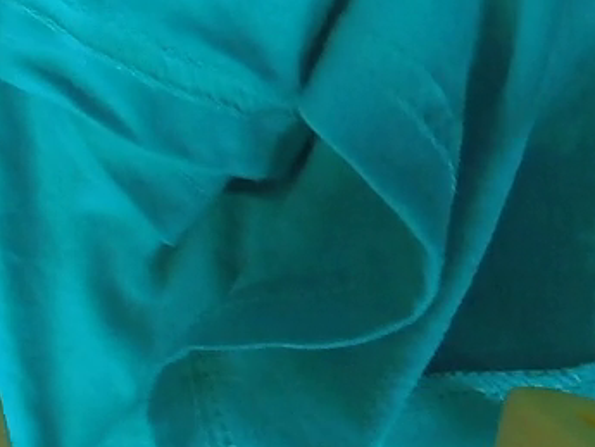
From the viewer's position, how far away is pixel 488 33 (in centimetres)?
10.6

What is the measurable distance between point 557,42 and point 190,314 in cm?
8.4

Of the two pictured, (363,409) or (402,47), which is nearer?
(402,47)

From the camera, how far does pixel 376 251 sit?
11.3 cm

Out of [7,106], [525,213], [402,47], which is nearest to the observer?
[402,47]

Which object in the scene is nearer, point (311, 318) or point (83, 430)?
point (311, 318)

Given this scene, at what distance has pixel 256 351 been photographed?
0.408 ft

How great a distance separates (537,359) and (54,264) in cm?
10.0

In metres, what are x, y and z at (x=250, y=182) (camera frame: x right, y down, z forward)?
(-0.009, -0.008, 0.132)

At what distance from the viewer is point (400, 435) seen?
127 mm

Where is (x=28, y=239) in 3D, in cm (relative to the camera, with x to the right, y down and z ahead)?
(-6.1, 0.4, 15.0)

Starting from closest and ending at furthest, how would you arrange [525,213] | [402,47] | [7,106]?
[402,47], [525,213], [7,106]

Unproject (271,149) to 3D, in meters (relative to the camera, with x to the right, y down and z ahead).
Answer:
(-0.005, -0.013, 0.118)

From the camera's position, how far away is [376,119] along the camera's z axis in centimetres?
9.9

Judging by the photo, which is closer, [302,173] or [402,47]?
[402,47]

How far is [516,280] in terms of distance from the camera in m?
0.120

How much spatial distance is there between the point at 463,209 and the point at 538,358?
0.097 feet

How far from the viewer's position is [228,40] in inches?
4.22

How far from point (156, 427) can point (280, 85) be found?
68 millimetres

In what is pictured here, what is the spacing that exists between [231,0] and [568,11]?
2.08 inches

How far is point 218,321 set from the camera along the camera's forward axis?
4.75 inches

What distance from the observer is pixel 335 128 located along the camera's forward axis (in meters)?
0.100

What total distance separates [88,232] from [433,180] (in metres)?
0.078
